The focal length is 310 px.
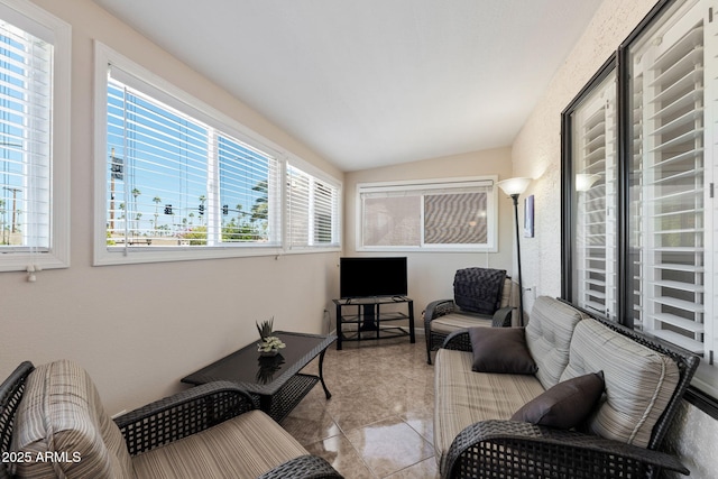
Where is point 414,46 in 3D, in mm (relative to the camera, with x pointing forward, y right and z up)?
(1942, 343, 1193)

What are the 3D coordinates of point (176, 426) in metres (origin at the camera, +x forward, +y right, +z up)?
(1.41, -0.82, -0.84)

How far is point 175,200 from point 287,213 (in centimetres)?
133

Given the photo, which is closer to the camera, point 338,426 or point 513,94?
point 338,426

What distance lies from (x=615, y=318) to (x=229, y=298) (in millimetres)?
2477

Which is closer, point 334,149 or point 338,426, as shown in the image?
point 338,426

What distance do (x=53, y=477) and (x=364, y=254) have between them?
165 inches

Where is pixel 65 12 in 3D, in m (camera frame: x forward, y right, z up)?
(1.37, -1.28, 0.99)

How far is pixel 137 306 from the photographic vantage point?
66.3 inches

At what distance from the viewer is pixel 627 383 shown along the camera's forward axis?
1162 millimetres

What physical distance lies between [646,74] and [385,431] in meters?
2.48

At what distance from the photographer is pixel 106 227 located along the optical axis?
1550mm

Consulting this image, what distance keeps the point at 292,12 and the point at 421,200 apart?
332 centimetres

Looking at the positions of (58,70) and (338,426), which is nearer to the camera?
(58,70)

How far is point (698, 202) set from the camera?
1.14m

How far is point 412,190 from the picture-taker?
15.2ft

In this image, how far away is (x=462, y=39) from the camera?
1.92 meters

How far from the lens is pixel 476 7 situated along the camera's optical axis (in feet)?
5.46

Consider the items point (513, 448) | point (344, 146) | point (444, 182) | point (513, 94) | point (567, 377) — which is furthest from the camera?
point (444, 182)

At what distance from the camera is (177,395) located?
145cm

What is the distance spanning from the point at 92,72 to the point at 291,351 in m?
1.97

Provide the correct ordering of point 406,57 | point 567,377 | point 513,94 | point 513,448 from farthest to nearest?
1. point 513,94
2. point 406,57
3. point 567,377
4. point 513,448

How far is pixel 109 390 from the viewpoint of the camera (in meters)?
1.55
